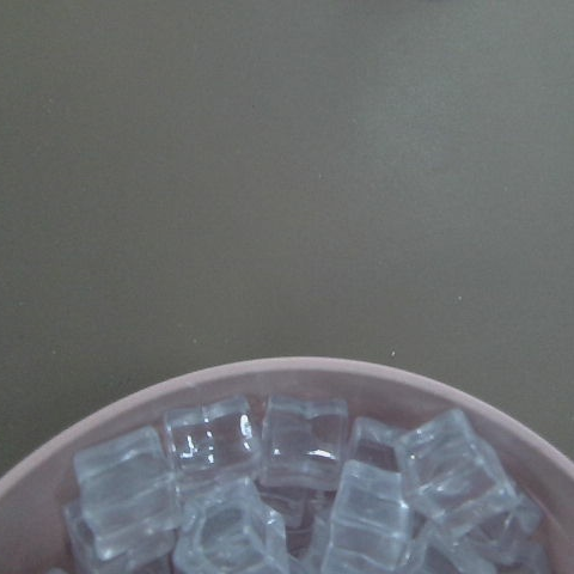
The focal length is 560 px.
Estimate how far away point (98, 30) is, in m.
0.30
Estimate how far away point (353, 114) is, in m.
0.29
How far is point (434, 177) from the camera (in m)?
0.28
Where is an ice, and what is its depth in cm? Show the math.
Position in the image: (126, 477)
Opposite edges: (107, 441), (144, 538)
Size in pixels = √((144 - 107)² + (538 - 441)²) = 104 px
True size ≈ 2.6 cm
Depth = focal length × true size / size in pixels = 560 × 2.6 / 104 = 14.0 cm
